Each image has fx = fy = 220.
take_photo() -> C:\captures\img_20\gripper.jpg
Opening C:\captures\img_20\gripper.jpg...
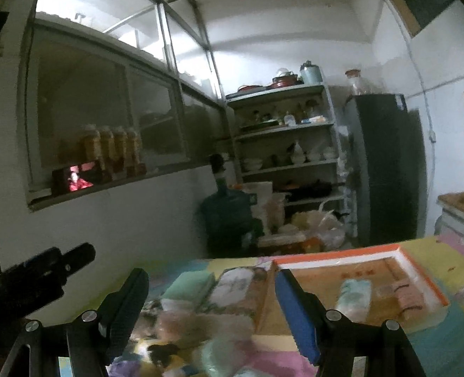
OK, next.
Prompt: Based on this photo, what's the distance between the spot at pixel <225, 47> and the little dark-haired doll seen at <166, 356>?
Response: 2.853 metres

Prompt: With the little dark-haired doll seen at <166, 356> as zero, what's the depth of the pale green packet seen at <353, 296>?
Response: 0.050 metres

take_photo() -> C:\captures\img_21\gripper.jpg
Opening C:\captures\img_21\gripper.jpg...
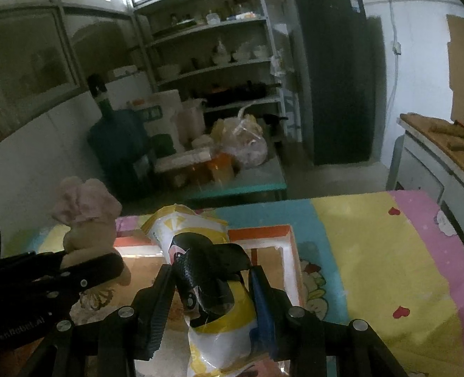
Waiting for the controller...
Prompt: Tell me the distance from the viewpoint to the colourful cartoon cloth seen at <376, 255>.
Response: 0.190 metres

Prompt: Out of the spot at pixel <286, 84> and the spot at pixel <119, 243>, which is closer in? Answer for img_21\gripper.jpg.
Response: The spot at pixel <119, 243>

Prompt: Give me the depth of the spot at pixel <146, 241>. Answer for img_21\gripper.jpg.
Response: 0.237 metres

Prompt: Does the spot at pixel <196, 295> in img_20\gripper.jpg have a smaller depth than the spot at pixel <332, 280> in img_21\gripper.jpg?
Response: No

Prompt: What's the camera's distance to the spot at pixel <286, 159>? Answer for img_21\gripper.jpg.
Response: 1.968 metres

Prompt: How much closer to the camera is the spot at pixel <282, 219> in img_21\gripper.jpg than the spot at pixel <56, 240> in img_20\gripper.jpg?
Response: 0.092 metres

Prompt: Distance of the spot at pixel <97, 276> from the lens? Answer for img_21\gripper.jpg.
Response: 0.117 metres

